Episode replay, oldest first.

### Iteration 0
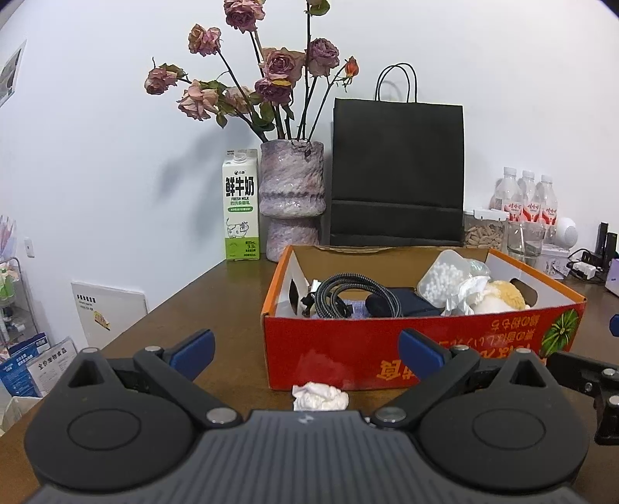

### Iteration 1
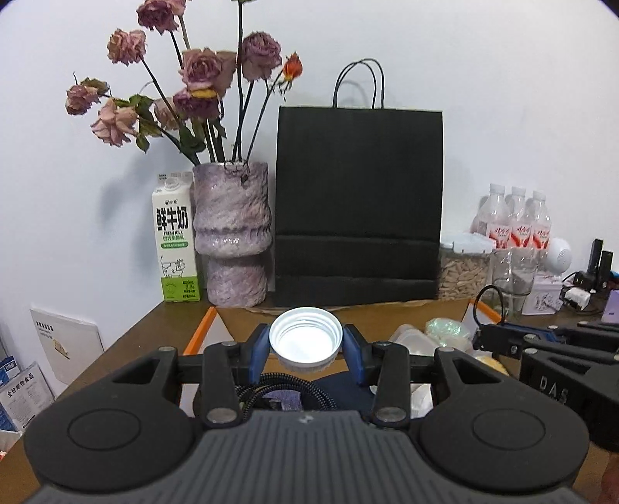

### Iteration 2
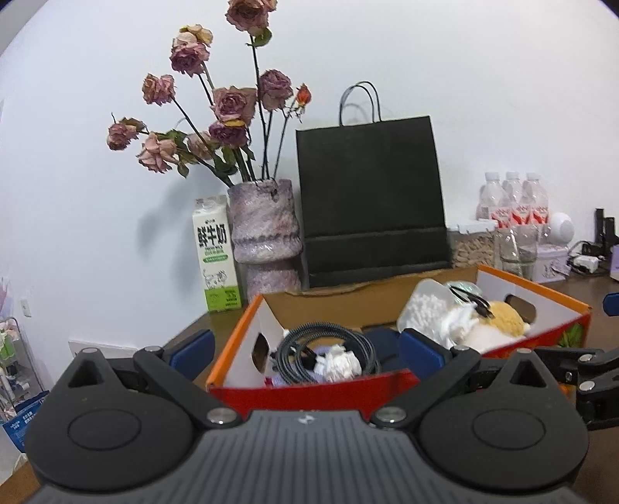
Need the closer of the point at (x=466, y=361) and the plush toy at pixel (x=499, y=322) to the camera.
The point at (x=466, y=361).
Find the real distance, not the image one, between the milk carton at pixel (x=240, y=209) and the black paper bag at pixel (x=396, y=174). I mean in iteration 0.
0.315 metres.
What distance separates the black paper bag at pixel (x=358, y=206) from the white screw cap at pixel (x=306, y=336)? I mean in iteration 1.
0.307 metres.
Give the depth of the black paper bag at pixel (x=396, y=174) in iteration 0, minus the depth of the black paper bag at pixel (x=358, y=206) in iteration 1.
0.082 metres.
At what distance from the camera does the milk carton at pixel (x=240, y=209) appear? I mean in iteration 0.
0.576 metres.
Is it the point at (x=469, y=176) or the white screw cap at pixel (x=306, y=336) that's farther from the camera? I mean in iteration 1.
The point at (x=469, y=176).
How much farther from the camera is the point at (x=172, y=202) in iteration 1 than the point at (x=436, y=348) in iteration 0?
0.347 metres.
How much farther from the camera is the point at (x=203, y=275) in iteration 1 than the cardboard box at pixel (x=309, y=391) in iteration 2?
0.358 metres.
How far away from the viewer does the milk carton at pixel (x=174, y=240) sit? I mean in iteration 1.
0.468 metres.
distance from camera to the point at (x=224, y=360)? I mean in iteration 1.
0.088 metres.
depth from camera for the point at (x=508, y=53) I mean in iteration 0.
0.454 metres.
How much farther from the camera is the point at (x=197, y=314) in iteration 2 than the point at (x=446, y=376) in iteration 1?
0.625 metres.
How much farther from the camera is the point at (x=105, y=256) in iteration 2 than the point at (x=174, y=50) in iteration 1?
0.267 metres.
